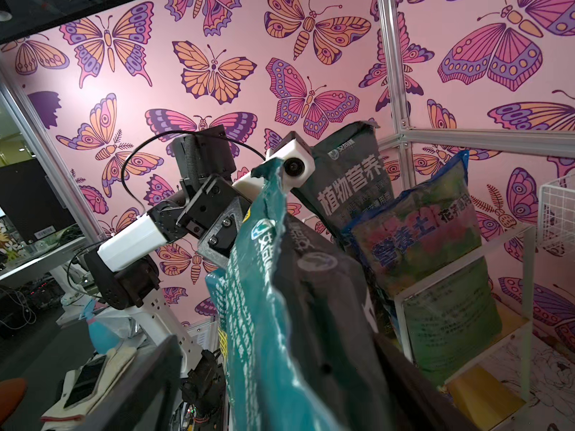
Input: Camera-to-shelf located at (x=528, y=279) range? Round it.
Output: Depth: 35 centimetres.
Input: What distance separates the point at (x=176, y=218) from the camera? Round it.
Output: Roughly 31 centimetres from the viewpoint.
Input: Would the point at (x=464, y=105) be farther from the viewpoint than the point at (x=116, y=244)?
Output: yes
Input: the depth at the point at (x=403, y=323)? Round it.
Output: Approximately 29 centimetres.
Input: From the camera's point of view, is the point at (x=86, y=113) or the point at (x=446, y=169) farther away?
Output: The point at (x=86, y=113), I'd say.
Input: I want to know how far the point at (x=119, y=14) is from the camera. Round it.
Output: It's about 59 centimetres away.
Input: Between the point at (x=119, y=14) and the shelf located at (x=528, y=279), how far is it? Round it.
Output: roughly 97 centimetres
